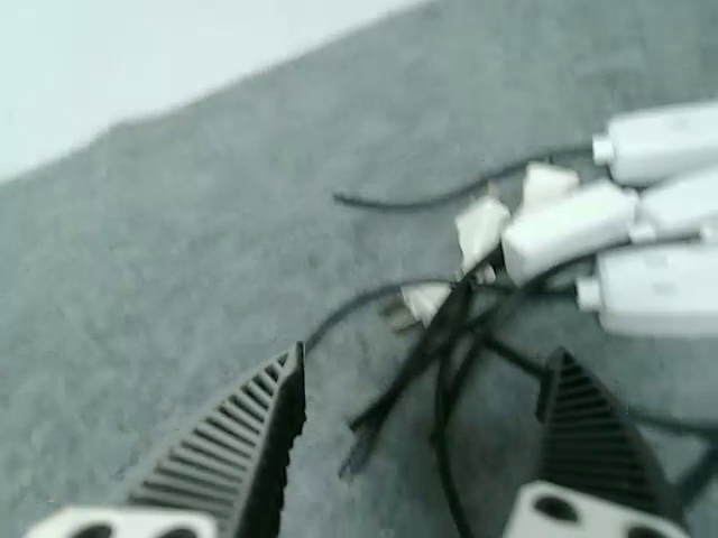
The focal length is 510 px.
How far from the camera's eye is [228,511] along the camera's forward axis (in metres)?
0.078

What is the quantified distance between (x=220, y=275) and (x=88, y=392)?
0.281 ft

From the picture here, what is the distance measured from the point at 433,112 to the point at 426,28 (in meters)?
0.107

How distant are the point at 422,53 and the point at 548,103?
0.111 meters

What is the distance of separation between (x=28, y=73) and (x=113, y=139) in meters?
0.071

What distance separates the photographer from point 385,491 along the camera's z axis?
0.595ft

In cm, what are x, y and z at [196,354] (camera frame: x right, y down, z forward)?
(-7.7, 4.1, 24.5)

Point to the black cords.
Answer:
(449, 337)

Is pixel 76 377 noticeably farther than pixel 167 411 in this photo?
Yes

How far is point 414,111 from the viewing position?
31.9cm

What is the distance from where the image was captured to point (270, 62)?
0.412m

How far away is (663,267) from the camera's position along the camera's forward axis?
0.185 m

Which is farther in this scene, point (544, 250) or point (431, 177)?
point (431, 177)

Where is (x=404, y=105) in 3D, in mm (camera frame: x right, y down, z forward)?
(31, -106, 325)

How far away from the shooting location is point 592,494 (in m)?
0.079

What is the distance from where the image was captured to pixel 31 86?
14.84 inches

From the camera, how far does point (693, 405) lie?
17.1cm

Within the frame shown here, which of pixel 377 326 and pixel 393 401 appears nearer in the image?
pixel 393 401
